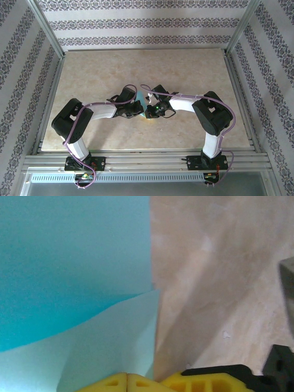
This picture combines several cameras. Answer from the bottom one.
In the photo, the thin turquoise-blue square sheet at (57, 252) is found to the left of the gripper.
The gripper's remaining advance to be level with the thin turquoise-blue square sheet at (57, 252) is 0.7 centimetres.
